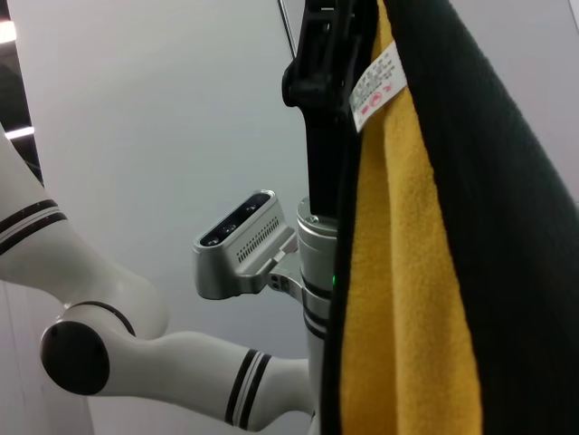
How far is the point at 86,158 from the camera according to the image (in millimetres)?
758

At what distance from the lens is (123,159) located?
2.460ft

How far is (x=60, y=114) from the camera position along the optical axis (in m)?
0.768

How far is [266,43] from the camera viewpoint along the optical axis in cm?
73.1

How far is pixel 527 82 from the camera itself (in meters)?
0.662

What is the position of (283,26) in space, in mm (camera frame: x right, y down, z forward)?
(-16, -254, 729)

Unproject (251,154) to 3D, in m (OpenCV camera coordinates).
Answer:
(-0.058, -0.085, 0.725)

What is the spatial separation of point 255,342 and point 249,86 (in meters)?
0.335

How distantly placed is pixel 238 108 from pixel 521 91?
0.354m

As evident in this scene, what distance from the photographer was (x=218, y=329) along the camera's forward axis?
2.325 ft

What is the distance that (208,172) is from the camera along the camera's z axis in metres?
0.732

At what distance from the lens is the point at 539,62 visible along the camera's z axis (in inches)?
25.97

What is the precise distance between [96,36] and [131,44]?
52mm

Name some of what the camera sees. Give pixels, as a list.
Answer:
- white care label [378,84]

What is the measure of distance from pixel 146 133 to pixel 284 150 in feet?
0.632
